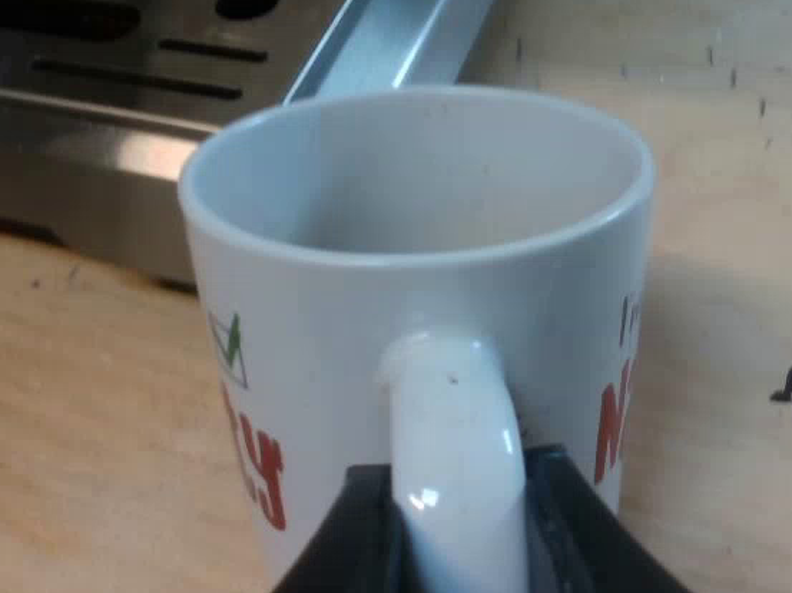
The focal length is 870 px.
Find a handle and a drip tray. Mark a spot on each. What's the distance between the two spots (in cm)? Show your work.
Handle: at (456, 446), depth ≈ 10.5 cm
Drip tray: at (109, 69), depth ≈ 24.4 cm
Gap in the image plane ≈ 12.8 cm
Depth gap = 24.4 − 10.5 = 13.9 cm
Straight-line distance = √(gap in the image plane² + depth gap²) = √(12.8² + 13.9²) = 18.9 cm
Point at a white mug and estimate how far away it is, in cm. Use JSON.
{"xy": [421, 257], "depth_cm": 12.6}
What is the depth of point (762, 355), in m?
0.244
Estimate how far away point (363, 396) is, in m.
0.134
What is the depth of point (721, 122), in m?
0.297
